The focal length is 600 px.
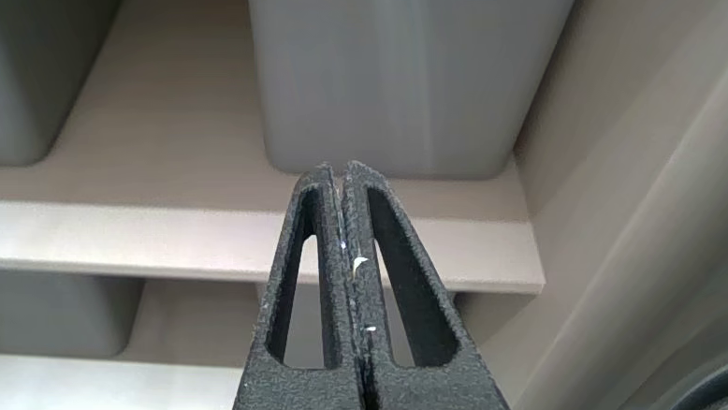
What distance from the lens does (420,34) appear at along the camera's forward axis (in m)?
0.457

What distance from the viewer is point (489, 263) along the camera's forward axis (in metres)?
0.544

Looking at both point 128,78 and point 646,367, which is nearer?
point 646,367

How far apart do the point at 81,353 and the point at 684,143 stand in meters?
0.825

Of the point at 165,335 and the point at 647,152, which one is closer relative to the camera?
the point at 647,152

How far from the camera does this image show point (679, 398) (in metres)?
0.356

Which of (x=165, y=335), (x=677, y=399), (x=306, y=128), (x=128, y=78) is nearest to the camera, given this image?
(x=677, y=399)

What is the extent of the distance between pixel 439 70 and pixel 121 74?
395 millimetres

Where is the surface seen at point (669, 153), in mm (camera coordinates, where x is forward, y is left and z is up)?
(363, -172, 29)

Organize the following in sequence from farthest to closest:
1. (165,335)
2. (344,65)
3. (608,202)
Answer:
(165,335)
(344,65)
(608,202)

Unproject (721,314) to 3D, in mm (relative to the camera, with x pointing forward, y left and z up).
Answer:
(344, -190, -59)

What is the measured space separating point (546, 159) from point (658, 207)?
162 mm

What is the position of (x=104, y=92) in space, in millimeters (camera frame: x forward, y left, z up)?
(652, 294, 128)

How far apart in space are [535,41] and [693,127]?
158 mm

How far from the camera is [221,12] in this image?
0.775 meters

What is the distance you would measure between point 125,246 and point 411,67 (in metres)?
0.291

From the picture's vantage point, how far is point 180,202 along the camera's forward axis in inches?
21.94

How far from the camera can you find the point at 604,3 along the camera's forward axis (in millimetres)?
432

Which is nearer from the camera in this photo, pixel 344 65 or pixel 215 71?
pixel 344 65

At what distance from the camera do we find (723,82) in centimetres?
31.9

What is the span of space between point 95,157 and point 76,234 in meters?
0.098

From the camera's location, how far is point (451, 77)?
49.3 centimetres

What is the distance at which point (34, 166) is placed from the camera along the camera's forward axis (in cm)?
57.0
